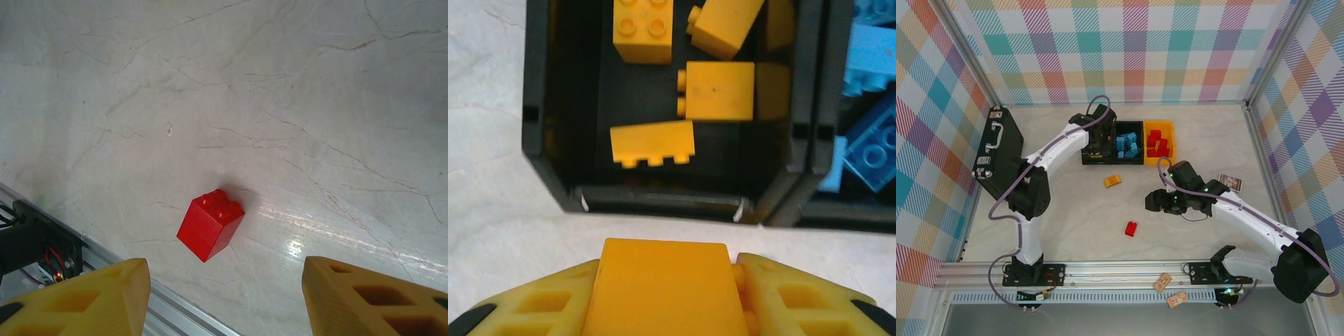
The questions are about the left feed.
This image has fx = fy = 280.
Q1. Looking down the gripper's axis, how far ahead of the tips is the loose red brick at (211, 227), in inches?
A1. 4 inches.

